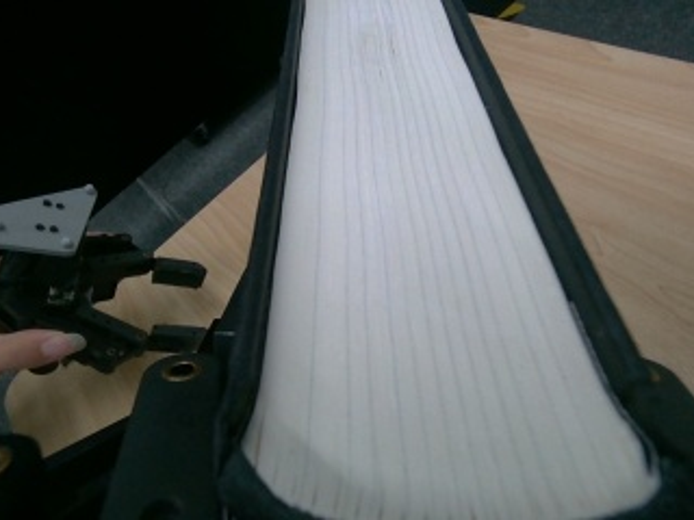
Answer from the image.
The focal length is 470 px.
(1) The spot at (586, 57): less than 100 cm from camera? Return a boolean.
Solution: True
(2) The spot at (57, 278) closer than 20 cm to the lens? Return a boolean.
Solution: False
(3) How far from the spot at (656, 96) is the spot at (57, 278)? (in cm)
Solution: Approx. 45.3 cm
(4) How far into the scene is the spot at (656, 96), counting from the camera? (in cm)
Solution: Approx. 36.7 cm
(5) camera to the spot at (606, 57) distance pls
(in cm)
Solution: Approx. 40.6 cm
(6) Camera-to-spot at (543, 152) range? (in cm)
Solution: Approx. 37.3 cm
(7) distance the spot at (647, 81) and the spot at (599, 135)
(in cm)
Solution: Approx. 6.6 cm
